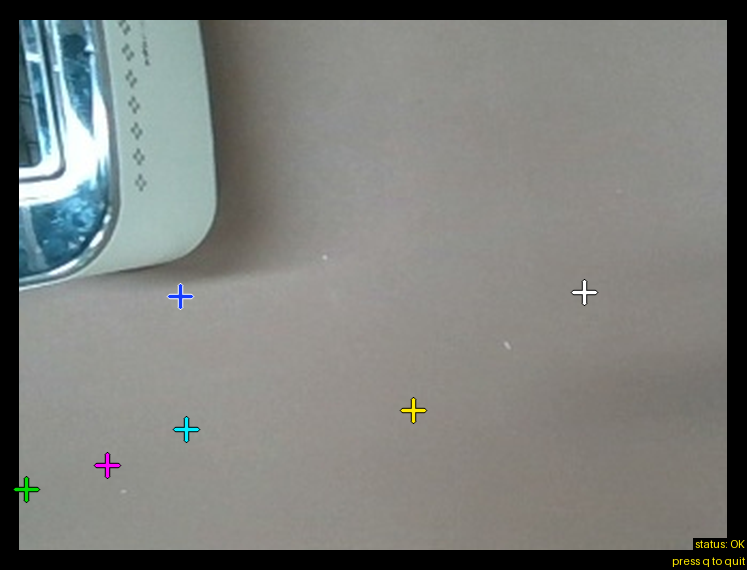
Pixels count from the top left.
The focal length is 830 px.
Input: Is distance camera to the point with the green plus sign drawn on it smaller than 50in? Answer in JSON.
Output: {"answer": true}
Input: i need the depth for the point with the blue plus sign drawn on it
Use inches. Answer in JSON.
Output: {"answer_in": 23.6}
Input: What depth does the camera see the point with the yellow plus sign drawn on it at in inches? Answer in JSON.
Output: {"answer_in": 23.0}
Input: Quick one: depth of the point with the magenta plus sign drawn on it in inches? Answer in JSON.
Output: {"answer_in": 24.3}
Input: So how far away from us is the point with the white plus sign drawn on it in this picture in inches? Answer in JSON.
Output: {"answer_in": 22.0}
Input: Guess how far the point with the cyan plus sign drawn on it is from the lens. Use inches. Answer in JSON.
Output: {"answer_in": 23.9}
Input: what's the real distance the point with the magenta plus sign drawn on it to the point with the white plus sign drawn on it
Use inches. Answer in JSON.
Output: {"answer_in": 14.3}
